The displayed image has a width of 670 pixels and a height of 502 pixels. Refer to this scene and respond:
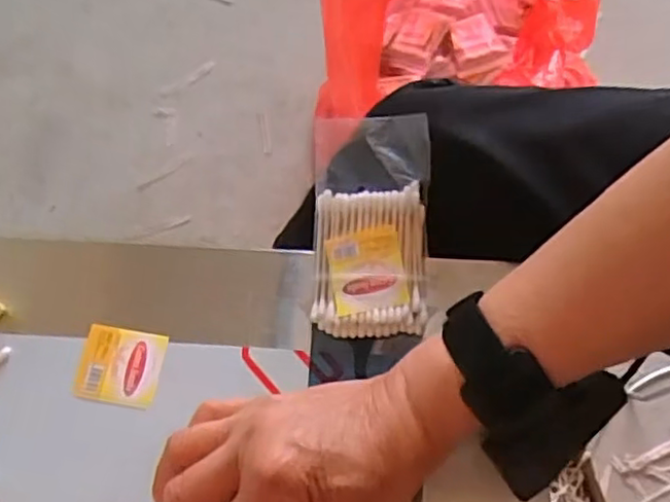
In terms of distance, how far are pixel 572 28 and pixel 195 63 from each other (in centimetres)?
53.4

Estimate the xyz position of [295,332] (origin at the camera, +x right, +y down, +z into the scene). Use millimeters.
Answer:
(-21, 45, 374)

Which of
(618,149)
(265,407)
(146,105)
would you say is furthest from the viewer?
(146,105)

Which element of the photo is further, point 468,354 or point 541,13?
point 541,13

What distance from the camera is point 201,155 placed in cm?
94.2

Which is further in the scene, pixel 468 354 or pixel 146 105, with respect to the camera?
pixel 146 105

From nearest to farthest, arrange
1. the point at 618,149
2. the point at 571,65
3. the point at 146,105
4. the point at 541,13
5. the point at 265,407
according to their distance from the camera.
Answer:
1. the point at 265,407
2. the point at 618,149
3. the point at 541,13
4. the point at 571,65
5. the point at 146,105

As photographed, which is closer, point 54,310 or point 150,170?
point 54,310

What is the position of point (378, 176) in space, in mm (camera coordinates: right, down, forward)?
(24, -42, 382)

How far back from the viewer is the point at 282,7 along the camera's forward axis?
103.9cm

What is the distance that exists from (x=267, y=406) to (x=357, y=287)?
0.08m

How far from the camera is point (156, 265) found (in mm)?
384

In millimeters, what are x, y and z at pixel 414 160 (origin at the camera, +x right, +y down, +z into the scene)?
(44, -50, 380)

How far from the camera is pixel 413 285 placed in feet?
1.21

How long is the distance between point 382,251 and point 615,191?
0.412 feet

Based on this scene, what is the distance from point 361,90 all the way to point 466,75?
0.16 meters

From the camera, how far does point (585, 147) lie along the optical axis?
36.7 cm

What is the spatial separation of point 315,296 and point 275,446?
0.327 ft

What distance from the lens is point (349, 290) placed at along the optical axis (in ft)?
1.21

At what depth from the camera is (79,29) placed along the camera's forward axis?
3.333 feet

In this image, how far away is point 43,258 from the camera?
38.9cm

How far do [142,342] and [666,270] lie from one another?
25.9 centimetres

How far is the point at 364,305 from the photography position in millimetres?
365
